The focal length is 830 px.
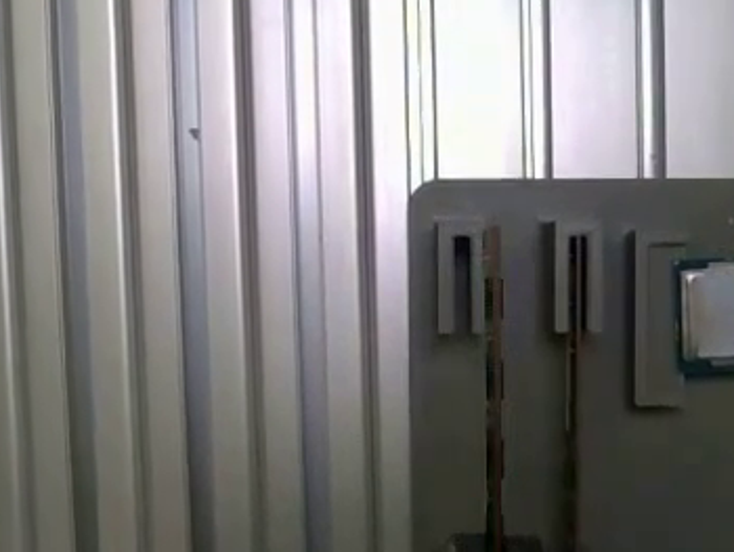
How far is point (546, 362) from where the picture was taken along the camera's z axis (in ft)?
0.89

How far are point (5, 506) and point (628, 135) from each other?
0.25 metres

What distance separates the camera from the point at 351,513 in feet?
0.93

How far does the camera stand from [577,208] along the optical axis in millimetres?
270

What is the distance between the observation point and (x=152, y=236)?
287 mm

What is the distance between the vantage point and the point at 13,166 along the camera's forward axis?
0.29 metres

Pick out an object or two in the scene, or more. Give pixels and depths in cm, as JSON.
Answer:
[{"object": "grey tray", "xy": [707, 508], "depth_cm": 26.8}, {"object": "square processor chip", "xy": [728, 315], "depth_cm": 25.6}, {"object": "ribbed table", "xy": [80, 320], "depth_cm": 28.8}]

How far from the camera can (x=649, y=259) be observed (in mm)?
261

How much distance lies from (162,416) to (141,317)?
0.112ft

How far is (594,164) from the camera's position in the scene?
0.28 m

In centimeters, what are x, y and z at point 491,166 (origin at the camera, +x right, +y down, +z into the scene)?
(4.2, -3.7, 27.8)

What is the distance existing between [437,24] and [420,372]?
4.59 inches

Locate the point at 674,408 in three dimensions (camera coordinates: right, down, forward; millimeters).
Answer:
(103, 44, 268)

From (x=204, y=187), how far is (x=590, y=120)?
0.433 feet

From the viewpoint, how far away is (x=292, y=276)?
0.28 meters
